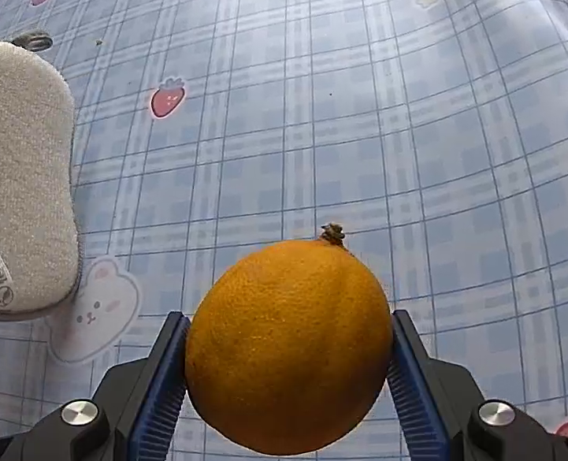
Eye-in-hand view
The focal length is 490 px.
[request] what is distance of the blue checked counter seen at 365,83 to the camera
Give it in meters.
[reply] 0.258 m
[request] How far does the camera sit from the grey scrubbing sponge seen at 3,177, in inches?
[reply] 8.8 in
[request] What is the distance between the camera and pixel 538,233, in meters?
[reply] 0.177 m
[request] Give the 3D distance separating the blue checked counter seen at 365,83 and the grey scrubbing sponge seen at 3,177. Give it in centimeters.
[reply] 20.4 cm
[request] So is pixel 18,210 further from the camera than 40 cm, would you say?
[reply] no
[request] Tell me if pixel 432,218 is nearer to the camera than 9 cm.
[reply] no
